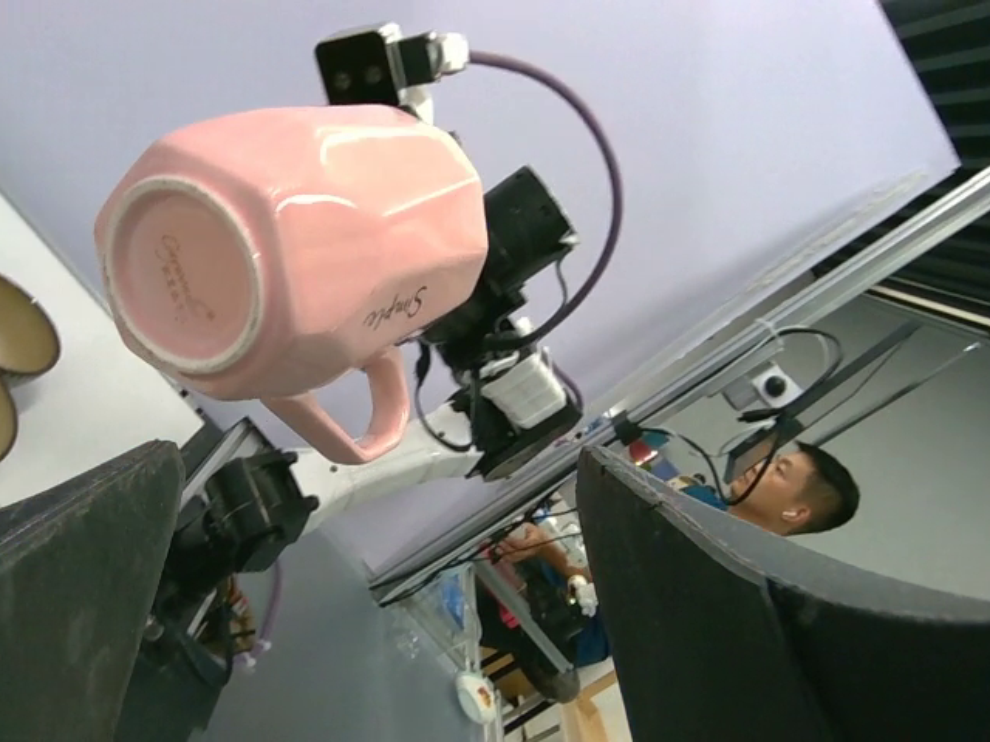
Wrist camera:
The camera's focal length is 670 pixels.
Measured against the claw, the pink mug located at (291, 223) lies left.
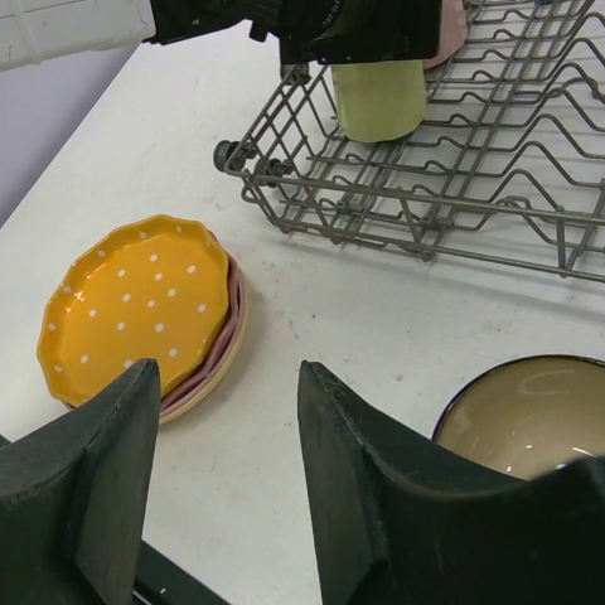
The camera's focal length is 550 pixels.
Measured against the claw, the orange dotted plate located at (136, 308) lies left.
